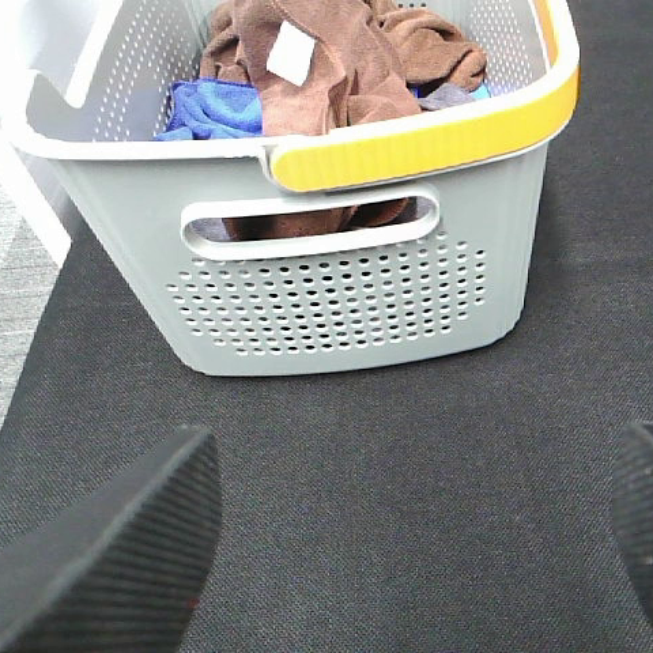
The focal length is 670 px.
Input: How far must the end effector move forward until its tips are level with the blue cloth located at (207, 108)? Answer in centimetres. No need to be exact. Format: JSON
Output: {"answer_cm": 40}
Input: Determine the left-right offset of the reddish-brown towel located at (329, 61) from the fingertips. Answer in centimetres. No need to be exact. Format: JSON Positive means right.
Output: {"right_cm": -5}
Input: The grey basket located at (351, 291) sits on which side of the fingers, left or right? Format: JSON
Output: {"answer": "left"}
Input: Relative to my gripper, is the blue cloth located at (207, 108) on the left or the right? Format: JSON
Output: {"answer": "left"}
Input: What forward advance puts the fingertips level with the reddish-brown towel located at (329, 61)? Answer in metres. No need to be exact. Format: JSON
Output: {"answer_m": 0.39}
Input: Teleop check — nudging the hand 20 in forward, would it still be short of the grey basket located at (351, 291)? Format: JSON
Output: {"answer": false}
